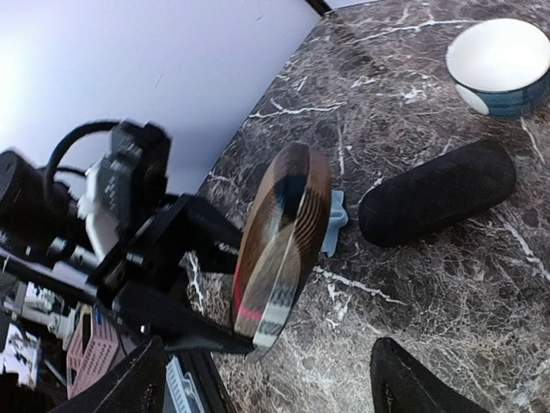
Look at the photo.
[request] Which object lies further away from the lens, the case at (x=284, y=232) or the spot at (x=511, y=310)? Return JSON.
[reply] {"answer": "spot at (x=511, y=310)"}
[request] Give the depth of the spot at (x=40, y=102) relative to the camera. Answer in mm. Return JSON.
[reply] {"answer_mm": 483}
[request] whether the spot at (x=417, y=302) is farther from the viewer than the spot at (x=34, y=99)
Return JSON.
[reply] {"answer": false}
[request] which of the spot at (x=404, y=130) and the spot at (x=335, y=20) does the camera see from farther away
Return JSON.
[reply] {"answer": "spot at (x=335, y=20)"}
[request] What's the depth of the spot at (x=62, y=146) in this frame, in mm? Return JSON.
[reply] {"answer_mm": 129}
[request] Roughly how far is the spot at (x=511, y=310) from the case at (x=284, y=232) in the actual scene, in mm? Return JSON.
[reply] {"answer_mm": 208}
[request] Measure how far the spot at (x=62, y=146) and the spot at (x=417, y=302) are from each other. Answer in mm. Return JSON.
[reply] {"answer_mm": 288}
